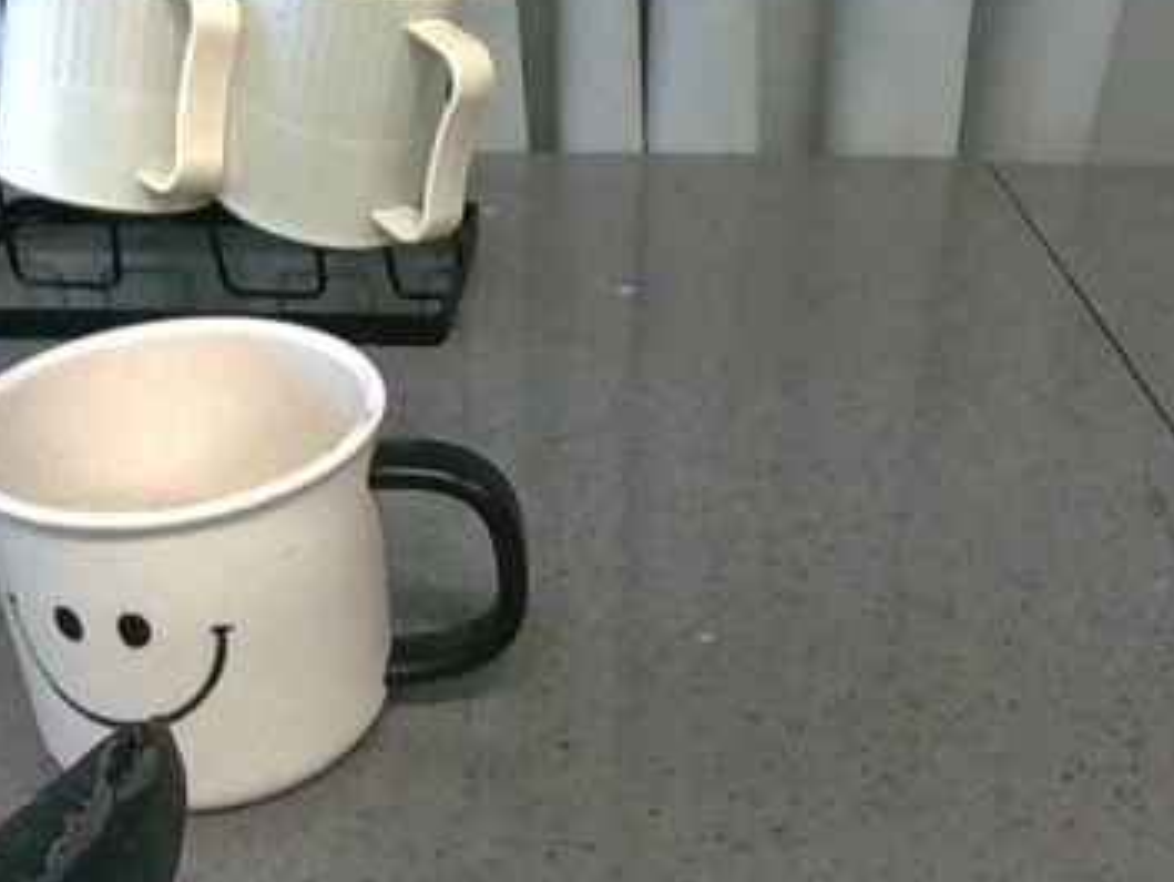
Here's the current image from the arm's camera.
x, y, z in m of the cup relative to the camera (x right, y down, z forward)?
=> (-0.074, 0.020, 0.261)
